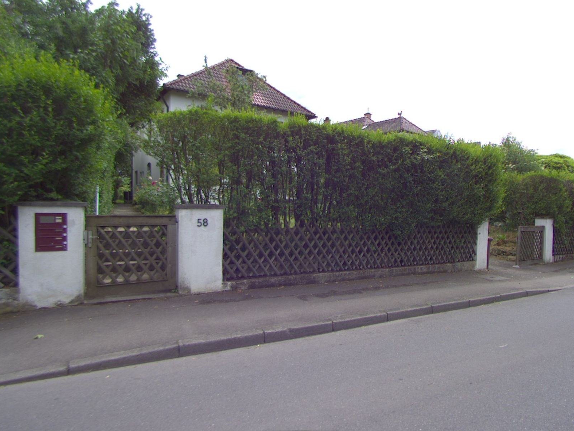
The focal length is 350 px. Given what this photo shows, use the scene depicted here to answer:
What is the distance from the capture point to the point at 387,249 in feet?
25.7

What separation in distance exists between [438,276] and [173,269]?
249 inches

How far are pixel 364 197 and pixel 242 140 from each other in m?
2.85

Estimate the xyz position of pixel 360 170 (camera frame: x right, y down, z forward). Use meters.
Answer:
(1.73, -1.02, 8.20)

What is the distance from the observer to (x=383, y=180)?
7103 mm

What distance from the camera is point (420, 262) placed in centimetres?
836

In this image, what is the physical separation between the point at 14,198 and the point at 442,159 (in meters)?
8.14

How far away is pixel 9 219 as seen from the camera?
4.70 m

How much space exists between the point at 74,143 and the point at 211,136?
202 cm

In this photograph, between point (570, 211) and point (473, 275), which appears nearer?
point (473, 275)

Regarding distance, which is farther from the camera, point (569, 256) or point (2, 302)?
point (569, 256)

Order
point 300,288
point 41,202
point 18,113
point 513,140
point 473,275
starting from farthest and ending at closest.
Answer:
1. point 513,140
2. point 473,275
3. point 300,288
4. point 41,202
5. point 18,113

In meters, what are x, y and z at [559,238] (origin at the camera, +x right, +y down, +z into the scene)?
(9.81, 0.79, 12.22)

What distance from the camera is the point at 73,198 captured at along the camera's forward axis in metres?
5.62

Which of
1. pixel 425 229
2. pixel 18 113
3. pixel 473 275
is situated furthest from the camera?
pixel 473 275

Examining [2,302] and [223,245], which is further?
[223,245]

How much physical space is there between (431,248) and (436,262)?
0.50 m

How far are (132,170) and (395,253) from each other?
83.9 ft

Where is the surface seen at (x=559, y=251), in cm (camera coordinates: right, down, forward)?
(993, 125, 1237)

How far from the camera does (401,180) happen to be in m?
7.47

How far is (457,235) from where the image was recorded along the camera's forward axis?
9215 mm

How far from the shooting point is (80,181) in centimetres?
637

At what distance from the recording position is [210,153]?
5919mm
